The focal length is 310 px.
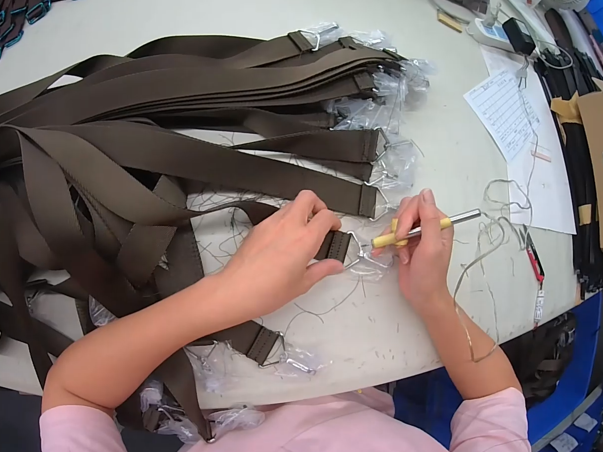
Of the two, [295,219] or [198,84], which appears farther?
[198,84]

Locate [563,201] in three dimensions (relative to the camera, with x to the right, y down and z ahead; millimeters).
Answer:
(550, -54, 461)

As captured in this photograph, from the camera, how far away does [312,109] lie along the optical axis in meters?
0.359

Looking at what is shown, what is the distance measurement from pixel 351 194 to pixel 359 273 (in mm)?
94

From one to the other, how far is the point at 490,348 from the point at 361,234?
23.2 centimetres

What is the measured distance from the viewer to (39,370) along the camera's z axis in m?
0.243

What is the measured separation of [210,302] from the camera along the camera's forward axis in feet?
0.776

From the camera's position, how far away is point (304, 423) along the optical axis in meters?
0.302

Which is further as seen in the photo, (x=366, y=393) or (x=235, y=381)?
(x=366, y=393)

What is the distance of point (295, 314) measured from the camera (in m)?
0.333

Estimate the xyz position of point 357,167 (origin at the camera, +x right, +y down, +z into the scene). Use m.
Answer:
(0.069, -0.071, 0.363)

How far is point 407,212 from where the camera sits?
0.298 metres

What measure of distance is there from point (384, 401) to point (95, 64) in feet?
2.259

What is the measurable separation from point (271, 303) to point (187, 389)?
14.9 cm

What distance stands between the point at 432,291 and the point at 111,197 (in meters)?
0.332

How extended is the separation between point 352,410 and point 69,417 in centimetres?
31.9

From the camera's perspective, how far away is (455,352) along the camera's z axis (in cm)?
31.8

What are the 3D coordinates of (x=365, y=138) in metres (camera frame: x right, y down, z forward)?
(0.075, -0.103, 0.343)

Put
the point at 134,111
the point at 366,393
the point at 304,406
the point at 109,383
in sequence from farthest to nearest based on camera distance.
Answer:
the point at 366,393
the point at 304,406
the point at 134,111
the point at 109,383

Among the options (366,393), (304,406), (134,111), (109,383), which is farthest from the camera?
(366,393)

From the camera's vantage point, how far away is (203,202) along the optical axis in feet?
1.085

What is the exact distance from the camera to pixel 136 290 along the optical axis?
0.893ft

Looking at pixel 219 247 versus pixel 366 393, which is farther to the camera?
pixel 366 393
